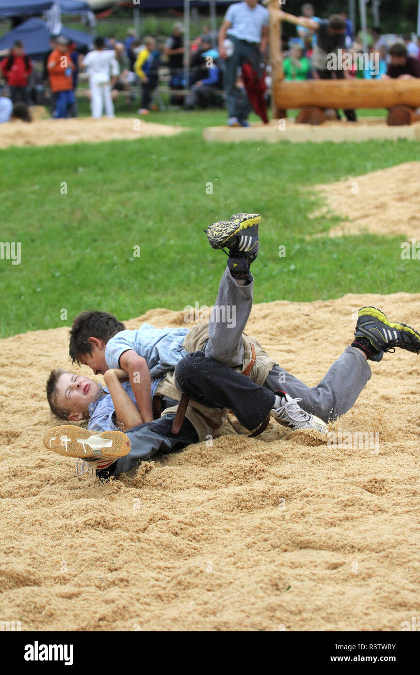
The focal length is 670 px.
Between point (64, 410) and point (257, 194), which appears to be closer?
point (64, 410)

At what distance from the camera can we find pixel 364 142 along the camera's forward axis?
33.3 feet

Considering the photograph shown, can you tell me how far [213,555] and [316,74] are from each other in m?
13.5

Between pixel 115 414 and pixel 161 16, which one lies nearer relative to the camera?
pixel 115 414

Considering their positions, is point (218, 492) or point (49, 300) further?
point (49, 300)

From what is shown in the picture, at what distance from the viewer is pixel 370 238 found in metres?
7.27

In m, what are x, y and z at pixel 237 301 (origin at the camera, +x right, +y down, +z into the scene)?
(0.13, -0.17, 3.23)

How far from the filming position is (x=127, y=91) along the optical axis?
20234 millimetres

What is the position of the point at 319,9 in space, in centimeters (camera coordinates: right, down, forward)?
(538, -1603, 3297)

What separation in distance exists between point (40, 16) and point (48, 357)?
1994 centimetres

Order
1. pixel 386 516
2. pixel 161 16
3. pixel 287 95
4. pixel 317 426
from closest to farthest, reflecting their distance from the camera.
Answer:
pixel 386 516
pixel 317 426
pixel 287 95
pixel 161 16

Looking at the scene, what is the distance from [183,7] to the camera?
22.8m

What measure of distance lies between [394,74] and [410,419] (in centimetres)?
1054

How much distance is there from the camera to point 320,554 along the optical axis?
98.0 inches

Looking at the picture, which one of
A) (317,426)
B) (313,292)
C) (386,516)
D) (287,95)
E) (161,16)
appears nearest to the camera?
(386,516)

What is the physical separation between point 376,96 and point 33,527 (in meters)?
9.65

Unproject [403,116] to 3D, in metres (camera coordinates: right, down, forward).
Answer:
(3.04, -3.48, 10.59)

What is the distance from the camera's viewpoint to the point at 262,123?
466 inches

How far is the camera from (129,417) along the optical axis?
3652 millimetres

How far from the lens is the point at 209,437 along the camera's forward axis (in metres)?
3.67

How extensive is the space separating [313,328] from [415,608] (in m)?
3.41

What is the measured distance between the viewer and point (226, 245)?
304cm
